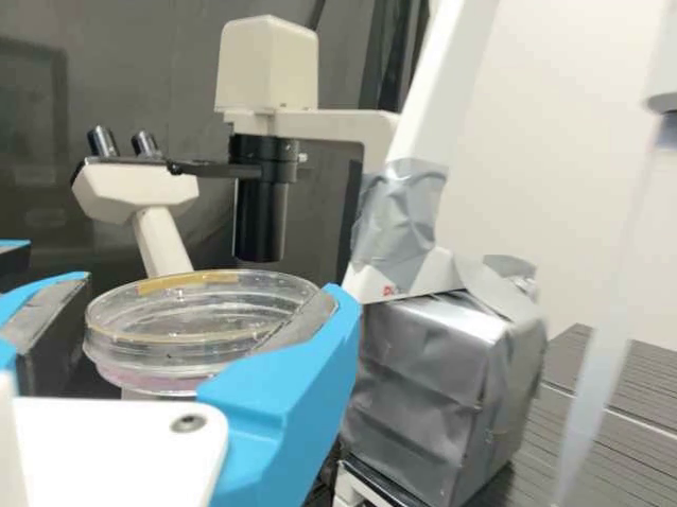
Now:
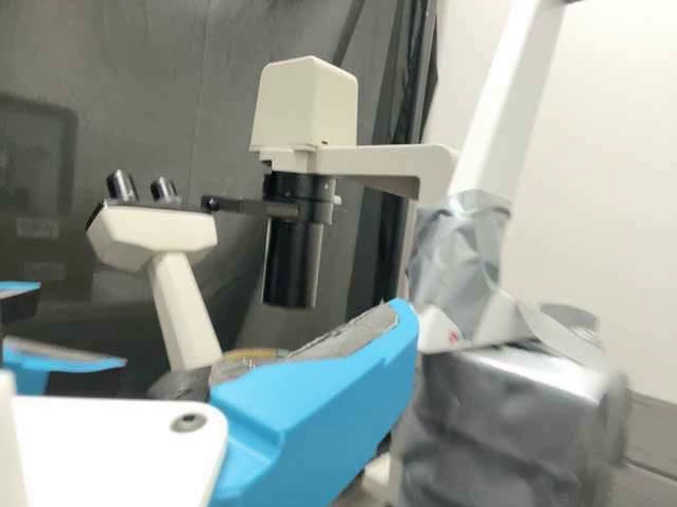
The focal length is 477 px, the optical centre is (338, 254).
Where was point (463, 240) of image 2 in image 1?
[395, 205]
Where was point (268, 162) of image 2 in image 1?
[231, 124]
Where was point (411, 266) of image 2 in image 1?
[354, 227]
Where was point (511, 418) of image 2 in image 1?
[430, 358]
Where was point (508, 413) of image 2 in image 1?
[427, 354]
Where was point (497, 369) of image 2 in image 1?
[421, 318]
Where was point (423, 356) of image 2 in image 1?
[363, 306]
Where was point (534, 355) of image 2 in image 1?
[455, 305]
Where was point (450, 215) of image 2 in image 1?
[386, 182]
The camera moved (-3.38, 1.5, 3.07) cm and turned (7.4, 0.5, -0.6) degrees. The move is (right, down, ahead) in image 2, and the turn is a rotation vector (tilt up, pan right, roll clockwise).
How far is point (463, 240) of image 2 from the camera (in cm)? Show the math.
Match in image 1: (395, 205)
Lens distortion: small
Corrected for the turn = (395, 205) rotated by (-7.4, -0.5, 0.6) degrees = (391, 267)
Disparity in x = 391 - 463 = -72 px
Pixels from centre = 391 - 338 = 53 px
Depth = (focal length * move right - pixels from centre * move ahead) / disparity = (477 * (-3.38) - 53 * 3.07) / (-72) = (-1612.26 - 162.71) / (-72) = -1774.97 / (-72) = 24.7 cm
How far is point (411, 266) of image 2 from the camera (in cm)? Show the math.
Match in image 1: (354, 227)
Lens distortion: small
Corrected for the turn = (354, 227) rotated by (-7.4, -0.5, 0.6) degrees = (350, 289)
Disparity in x = 350 - 411 = -61 px
Pixels from centre = 350 - 338 = 12 px
Depth = (focal length * move right - pixels from centre * move ahead) / disparity = (477 * (-3.38) - 12 * 3.07) / (-61) = (-1612.26 - 36.84) / (-61) = -1649.1 / (-61) = 27.0 cm
